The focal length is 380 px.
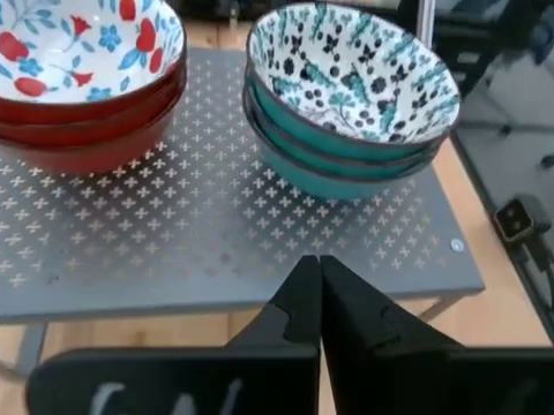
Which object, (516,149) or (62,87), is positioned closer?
(62,87)

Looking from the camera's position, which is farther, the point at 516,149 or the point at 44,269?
the point at 516,149

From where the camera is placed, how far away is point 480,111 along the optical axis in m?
2.10

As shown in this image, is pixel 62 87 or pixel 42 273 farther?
pixel 62 87

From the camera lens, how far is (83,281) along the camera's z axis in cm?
19.5

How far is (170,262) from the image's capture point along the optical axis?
208 millimetres

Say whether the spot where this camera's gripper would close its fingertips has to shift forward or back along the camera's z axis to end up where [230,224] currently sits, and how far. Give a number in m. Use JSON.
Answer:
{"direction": "forward", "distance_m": 0.119}

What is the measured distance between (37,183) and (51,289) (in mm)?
71

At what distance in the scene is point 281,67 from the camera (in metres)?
0.23

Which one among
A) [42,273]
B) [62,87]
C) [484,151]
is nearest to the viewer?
[42,273]

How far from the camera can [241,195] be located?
0.24 metres

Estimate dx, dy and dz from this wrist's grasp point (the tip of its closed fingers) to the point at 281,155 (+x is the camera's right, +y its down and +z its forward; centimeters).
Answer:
(-1.1, -4.7, 8.5)

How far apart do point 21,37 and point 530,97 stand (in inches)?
107.34

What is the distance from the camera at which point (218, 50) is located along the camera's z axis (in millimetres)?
325

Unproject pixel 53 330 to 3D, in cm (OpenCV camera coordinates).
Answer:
(-19.1, 10.5, 32.1)

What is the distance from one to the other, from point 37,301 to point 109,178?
3.22 inches

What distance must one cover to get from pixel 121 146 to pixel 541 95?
281.0cm

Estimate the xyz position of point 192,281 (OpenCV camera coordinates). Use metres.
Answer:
(-0.046, 0.040, 0.204)

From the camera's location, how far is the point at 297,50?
9.25 inches

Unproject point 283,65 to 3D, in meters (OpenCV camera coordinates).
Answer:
(0.004, -0.088, 0.232)

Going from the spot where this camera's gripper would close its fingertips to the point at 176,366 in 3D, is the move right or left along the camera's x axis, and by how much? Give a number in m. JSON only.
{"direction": "left", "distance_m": 0.022}

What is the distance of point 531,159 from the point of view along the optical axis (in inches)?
75.11

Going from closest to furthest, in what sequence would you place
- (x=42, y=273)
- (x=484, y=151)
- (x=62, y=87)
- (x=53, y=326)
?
(x=42, y=273)
(x=62, y=87)
(x=53, y=326)
(x=484, y=151)

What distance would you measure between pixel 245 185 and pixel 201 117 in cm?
6.9

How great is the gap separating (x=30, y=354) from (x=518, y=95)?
270.9 centimetres

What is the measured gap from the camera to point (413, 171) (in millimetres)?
193

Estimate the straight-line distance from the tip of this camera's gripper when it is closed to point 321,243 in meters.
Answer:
0.12
